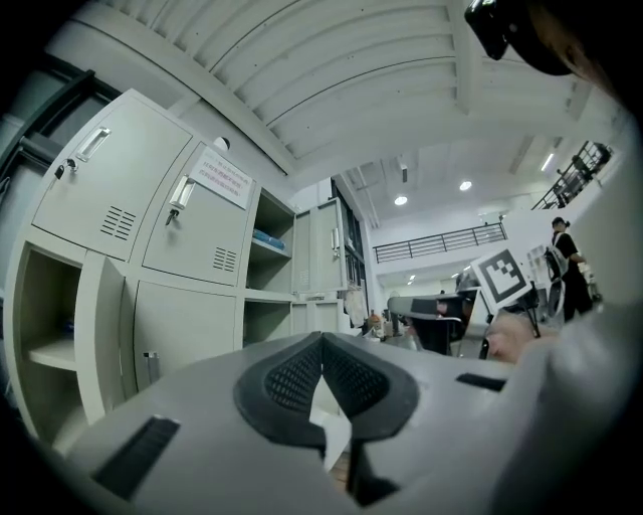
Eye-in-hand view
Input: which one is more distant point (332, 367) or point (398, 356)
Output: point (332, 367)
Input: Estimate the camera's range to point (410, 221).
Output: about 6056 mm
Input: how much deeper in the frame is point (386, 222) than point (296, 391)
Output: about 6542 mm
